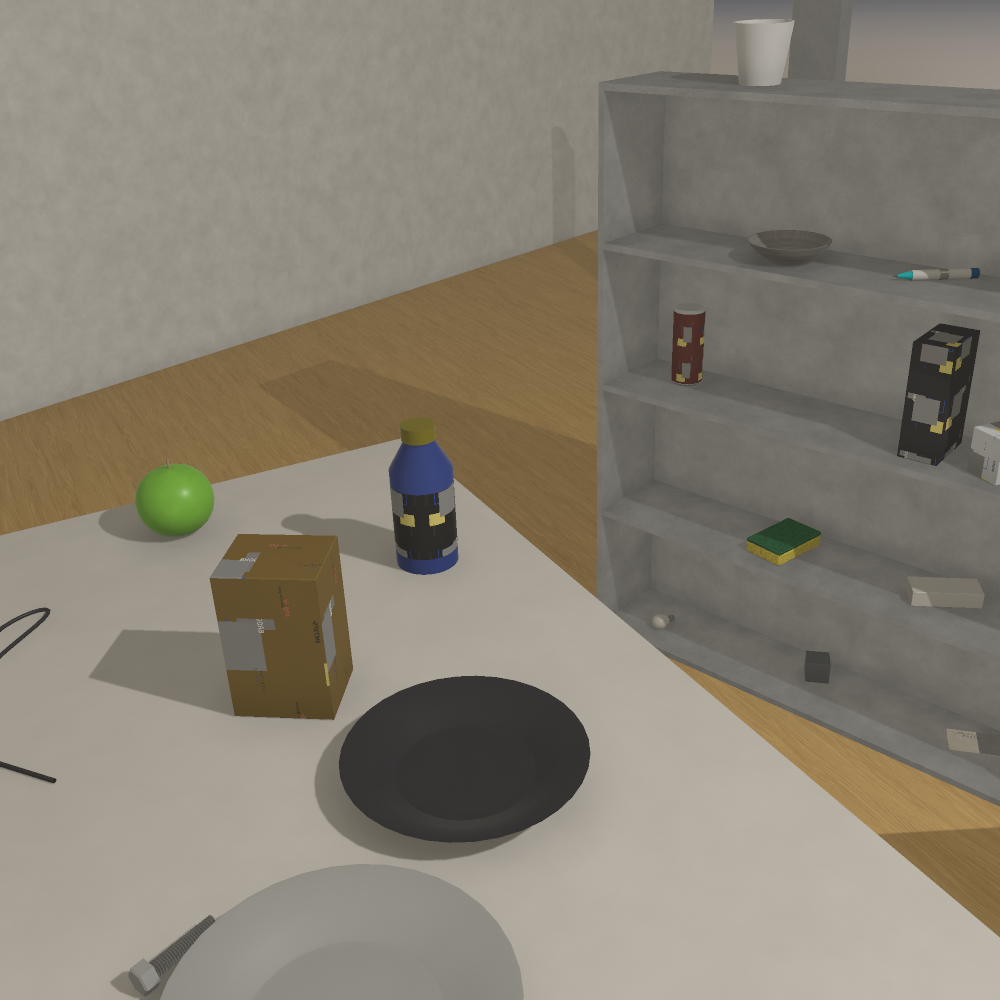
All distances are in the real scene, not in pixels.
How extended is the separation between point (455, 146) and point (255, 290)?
104.9 centimetres

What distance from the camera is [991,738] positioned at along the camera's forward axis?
1.80 meters

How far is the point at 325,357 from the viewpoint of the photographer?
361.9 centimetres

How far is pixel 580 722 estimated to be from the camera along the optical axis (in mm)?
750

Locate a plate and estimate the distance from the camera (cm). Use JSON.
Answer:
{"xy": [464, 759], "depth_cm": 74.6}

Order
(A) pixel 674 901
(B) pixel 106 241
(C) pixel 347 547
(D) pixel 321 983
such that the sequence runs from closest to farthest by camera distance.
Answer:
(D) pixel 321 983
(A) pixel 674 901
(C) pixel 347 547
(B) pixel 106 241

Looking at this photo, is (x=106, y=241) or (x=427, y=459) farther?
(x=106, y=241)

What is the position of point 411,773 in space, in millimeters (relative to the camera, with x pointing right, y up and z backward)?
(-59, -183, -735)

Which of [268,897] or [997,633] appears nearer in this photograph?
[268,897]

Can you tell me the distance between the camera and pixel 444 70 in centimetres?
409.4

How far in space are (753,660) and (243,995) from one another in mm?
1559

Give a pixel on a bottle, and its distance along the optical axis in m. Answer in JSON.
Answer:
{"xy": [423, 501], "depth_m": 0.939}

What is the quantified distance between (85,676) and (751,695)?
1350mm

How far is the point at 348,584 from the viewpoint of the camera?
963 millimetres

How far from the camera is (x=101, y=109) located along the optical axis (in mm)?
3183

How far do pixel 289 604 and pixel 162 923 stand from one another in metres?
0.21

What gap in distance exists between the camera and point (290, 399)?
3296 mm

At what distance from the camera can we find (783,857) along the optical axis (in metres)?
0.66

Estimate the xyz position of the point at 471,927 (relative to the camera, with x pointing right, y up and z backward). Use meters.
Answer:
(-0.016, -0.234, -0.603)
